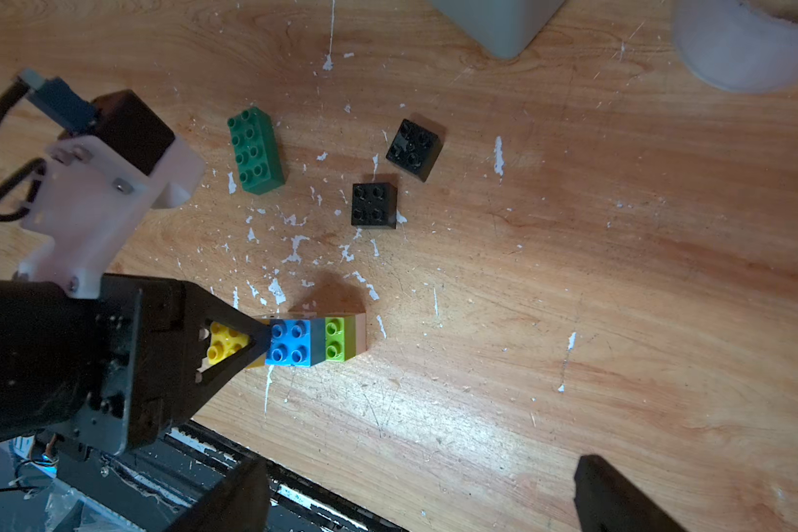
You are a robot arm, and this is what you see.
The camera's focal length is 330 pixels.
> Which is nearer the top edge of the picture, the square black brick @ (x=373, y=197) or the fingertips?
The square black brick @ (x=373, y=197) is nearer the top of the picture than the fingertips.
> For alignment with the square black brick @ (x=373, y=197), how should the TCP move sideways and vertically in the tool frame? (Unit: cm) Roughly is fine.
Translate 4 centimeters to the left and 3 centimeters up.
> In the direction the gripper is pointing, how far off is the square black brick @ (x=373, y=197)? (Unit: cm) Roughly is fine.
Still 20 centimeters.
